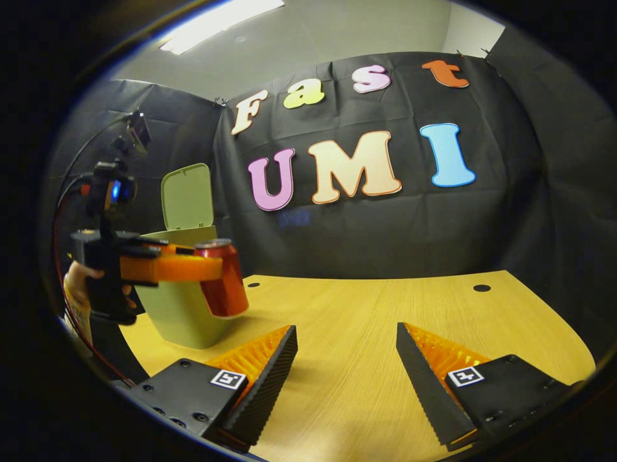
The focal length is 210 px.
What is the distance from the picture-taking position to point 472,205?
0.56 m

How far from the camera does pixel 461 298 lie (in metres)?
0.41

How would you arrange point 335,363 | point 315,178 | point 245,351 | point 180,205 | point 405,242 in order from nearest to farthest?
1. point 245,351
2. point 335,363
3. point 180,205
4. point 405,242
5. point 315,178

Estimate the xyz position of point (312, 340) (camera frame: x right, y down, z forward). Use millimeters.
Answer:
(1, 244, 369)

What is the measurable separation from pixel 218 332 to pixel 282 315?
182 mm

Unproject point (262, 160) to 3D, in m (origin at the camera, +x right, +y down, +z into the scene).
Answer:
(-0.241, -0.405, 1.008)

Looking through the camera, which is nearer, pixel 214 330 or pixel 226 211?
pixel 214 330

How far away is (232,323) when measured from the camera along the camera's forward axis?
0.49m

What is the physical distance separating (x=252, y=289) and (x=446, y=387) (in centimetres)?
82.0

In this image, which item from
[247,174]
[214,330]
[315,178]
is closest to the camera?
[214,330]

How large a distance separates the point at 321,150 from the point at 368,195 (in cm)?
30.3

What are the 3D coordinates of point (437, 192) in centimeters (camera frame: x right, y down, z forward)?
(42.8, -16.1, 61.6)

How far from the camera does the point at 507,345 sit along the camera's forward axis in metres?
0.18

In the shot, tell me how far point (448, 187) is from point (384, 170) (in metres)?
0.24

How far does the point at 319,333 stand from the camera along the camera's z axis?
390 mm

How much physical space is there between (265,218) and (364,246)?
0.50 m

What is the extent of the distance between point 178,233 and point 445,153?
0.82 m

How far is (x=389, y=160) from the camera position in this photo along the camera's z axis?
2.275ft

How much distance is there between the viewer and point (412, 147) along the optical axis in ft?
2.12

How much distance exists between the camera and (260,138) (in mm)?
1030

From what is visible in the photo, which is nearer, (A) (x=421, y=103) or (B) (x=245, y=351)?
(B) (x=245, y=351)

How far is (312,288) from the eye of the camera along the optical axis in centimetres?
72.0
